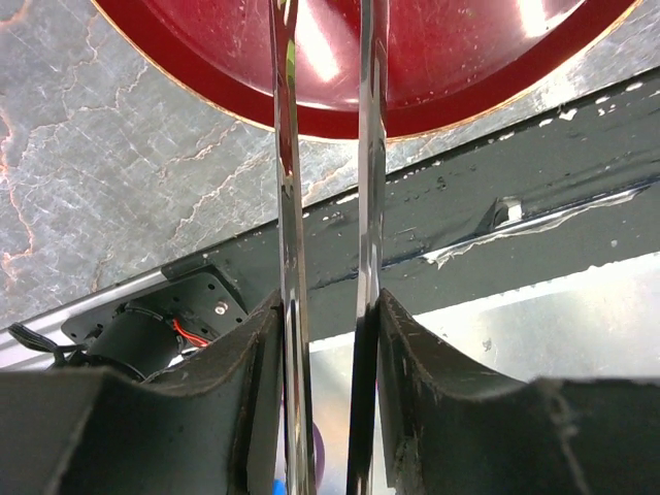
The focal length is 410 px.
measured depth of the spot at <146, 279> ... 34.8 cm
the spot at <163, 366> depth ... 34.1 cm
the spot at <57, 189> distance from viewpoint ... 30.6 cm
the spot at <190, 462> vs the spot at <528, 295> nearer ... the spot at <190, 462>
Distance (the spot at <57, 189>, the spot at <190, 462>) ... 32.6 cm
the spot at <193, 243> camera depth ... 31.8 cm
